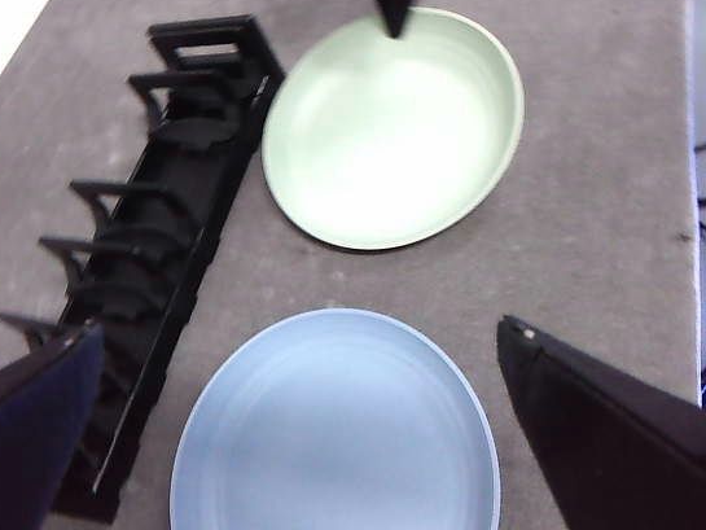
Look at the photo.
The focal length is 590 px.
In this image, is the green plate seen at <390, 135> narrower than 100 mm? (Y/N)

N.

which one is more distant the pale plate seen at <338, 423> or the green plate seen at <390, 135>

The green plate.

